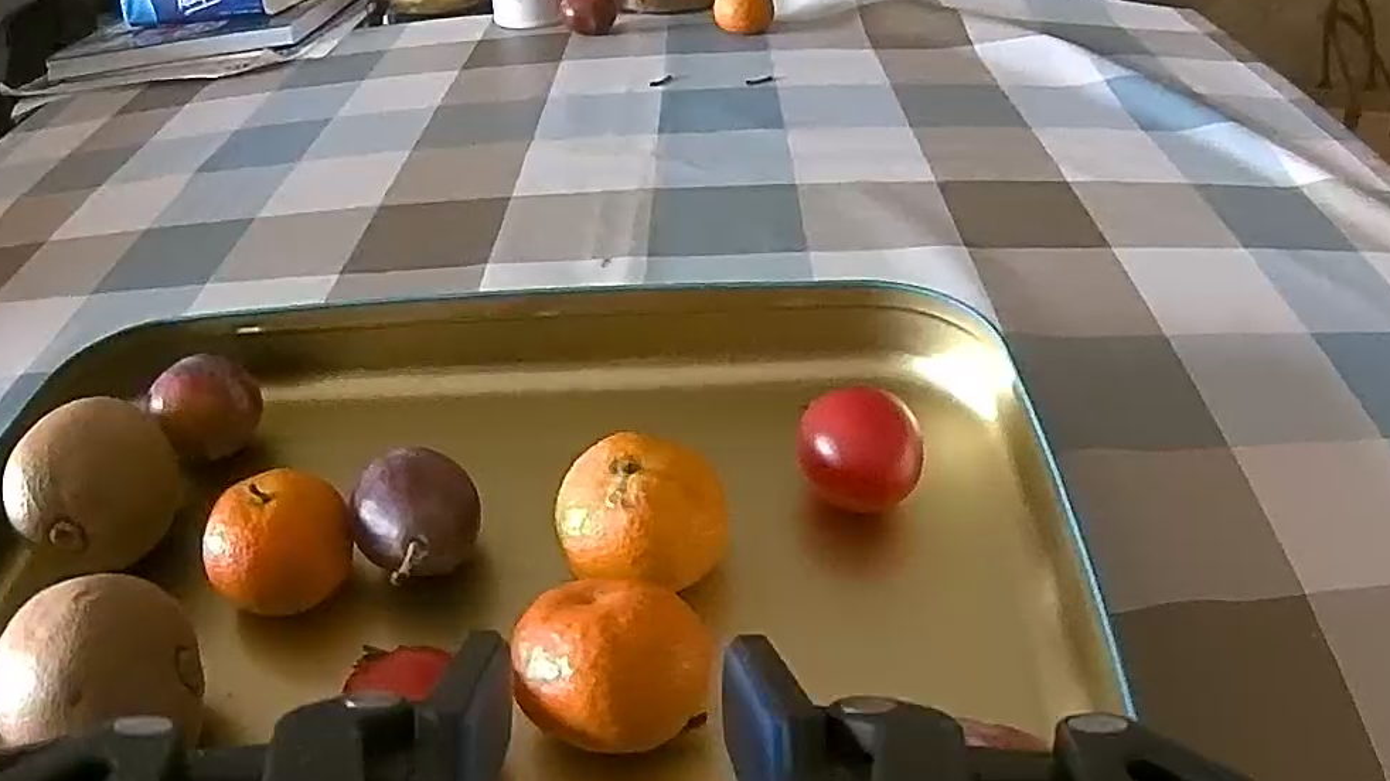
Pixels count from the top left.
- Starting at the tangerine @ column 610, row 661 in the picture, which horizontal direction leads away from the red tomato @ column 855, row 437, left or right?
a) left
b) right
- a) left
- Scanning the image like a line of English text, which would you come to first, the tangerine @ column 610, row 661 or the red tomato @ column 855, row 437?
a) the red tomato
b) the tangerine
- b) the tangerine
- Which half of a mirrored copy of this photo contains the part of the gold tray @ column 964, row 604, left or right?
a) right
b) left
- b) left
